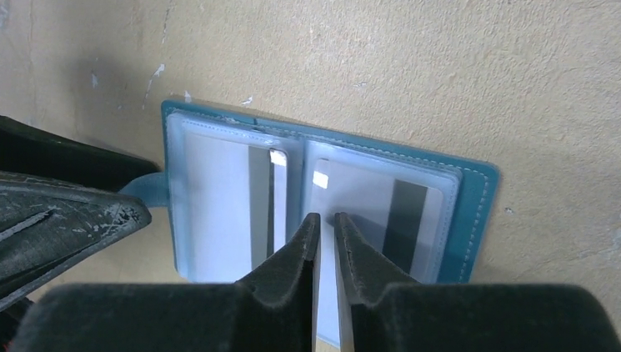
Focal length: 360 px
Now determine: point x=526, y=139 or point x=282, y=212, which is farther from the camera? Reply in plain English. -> Point x=282, y=212 lies farther out.
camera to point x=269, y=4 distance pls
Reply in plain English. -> Depth: 148 millimetres.
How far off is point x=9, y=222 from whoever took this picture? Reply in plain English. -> Roughly 142 millimetres.
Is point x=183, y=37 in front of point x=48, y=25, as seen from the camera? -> yes
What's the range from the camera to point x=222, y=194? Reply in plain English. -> Maybe 181 millimetres.
